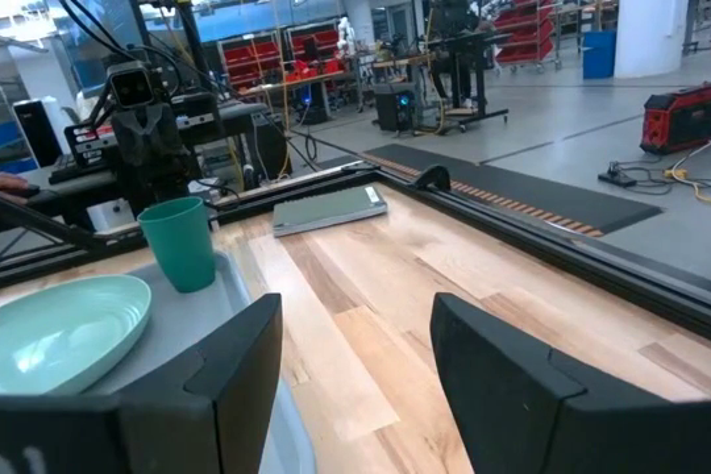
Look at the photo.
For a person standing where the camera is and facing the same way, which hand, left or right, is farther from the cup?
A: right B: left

A

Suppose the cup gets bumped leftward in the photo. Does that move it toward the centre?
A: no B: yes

A

